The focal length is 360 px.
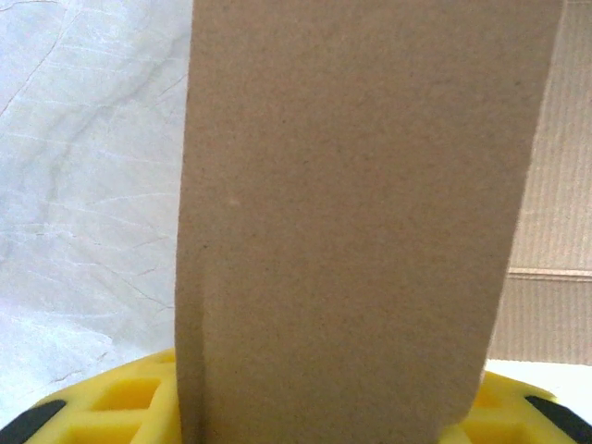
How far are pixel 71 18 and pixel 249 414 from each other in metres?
0.243

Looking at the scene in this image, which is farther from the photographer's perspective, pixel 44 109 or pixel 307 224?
pixel 44 109

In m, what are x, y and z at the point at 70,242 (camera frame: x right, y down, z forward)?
(-0.140, 0.012, 0.229)

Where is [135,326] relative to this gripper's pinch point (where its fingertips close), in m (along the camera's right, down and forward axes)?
(-0.101, 0.031, 0.140)

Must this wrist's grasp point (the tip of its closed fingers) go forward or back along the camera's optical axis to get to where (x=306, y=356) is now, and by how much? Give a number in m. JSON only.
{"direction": "back", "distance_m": 0.036}

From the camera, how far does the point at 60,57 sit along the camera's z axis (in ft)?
0.696

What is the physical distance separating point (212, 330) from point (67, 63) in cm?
22.4

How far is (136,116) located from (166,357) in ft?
0.570

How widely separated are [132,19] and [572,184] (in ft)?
0.814

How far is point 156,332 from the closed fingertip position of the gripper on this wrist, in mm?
167

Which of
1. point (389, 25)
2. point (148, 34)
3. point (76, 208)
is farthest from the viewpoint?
point (76, 208)

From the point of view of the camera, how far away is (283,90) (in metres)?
0.050

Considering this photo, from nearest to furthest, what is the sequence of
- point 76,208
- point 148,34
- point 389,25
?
point 389,25 → point 148,34 → point 76,208

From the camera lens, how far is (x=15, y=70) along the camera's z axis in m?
0.216

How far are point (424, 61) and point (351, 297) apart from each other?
0.109ft

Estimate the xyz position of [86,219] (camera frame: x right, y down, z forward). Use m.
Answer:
(-0.128, -0.002, 0.225)

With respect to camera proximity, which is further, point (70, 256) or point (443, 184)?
point (70, 256)

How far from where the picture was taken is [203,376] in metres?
0.061

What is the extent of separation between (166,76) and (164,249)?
102 mm

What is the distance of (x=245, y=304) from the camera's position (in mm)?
57

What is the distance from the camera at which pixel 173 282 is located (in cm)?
22.6

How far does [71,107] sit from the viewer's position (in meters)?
0.216

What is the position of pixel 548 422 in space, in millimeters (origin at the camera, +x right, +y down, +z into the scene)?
(40, 31, 56)

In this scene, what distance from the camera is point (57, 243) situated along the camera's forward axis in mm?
230

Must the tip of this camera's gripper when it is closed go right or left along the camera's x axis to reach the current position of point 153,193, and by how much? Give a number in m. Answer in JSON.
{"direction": "left", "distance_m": 0.084}

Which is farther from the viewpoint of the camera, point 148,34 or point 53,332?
point 53,332

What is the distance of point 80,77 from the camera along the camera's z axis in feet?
0.698
